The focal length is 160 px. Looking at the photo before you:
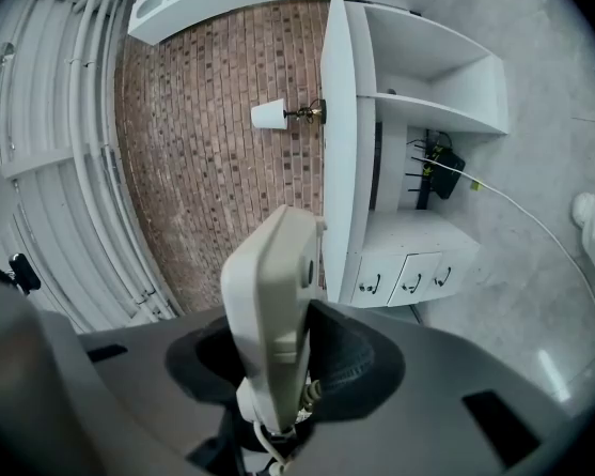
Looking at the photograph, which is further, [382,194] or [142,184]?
[142,184]

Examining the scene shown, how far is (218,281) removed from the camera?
1.463 m

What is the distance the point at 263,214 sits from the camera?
1094 mm

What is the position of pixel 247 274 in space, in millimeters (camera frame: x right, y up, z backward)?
(-19, -14, -59)

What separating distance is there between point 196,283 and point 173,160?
48.68 inches

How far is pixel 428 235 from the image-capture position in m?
0.641

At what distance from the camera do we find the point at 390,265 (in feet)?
1.935

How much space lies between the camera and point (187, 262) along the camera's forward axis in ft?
4.526

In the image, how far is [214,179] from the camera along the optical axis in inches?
38.56

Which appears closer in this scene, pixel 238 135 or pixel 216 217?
pixel 238 135

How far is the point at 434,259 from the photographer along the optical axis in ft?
1.831

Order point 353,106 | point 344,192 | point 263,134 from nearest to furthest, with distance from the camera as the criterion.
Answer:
point 353,106 → point 344,192 → point 263,134

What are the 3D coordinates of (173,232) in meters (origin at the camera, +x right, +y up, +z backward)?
(-1.108, 0.029, -1.220)

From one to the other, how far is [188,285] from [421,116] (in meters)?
2.249

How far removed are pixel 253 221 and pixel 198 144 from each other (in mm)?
666

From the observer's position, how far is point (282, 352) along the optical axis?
72mm

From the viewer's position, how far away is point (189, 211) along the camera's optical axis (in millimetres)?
1106

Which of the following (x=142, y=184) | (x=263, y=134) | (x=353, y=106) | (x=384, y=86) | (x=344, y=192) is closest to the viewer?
(x=353, y=106)

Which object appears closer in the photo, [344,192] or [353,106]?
[353,106]

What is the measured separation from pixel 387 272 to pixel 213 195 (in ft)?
3.738

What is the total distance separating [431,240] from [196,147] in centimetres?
143.9

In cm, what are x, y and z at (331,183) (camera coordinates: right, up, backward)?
(15.5, 24.2, -69.3)

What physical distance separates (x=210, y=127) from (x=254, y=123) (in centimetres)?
37.8
